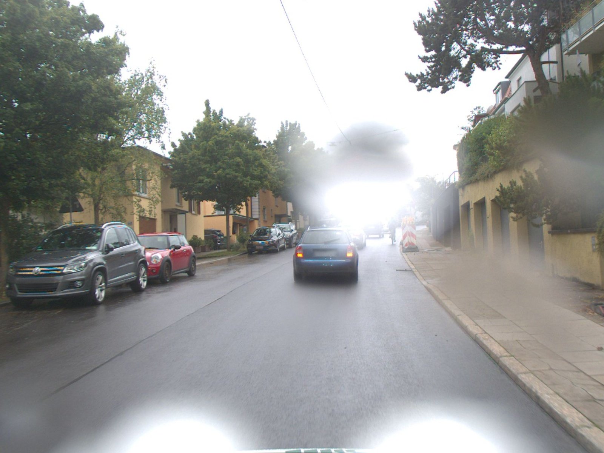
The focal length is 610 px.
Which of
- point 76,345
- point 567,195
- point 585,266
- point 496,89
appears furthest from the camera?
point 496,89

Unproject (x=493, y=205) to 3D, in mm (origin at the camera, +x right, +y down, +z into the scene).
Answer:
(6863, -711, 21798)

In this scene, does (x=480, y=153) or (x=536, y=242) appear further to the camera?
(x=480, y=153)

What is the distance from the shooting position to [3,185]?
46.0ft

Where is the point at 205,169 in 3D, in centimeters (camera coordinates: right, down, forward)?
(-571, -321, 3592)

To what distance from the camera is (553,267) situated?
14.6 m

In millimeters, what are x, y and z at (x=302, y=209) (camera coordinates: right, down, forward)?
(15, -1930, 71791)

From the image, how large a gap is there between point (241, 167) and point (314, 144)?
30920 mm

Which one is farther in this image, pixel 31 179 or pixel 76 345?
pixel 31 179

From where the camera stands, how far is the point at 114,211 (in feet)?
96.3

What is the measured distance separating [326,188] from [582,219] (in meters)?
49.3

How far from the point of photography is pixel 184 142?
36.6 m

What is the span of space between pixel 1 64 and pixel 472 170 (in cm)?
1901

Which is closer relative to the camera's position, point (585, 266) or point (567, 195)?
point (585, 266)

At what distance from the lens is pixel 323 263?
15.1 m

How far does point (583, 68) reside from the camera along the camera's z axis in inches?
464

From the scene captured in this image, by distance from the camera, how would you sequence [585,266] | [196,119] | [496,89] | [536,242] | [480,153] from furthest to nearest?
1. [496,89]
2. [196,119]
3. [480,153]
4. [536,242]
5. [585,266]

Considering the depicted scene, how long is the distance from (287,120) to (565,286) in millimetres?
48180

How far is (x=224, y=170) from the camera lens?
1565 inches

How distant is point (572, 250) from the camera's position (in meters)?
13.2

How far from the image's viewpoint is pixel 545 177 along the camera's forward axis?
42.8ft

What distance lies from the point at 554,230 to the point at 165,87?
20.6 m

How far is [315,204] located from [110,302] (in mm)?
56494
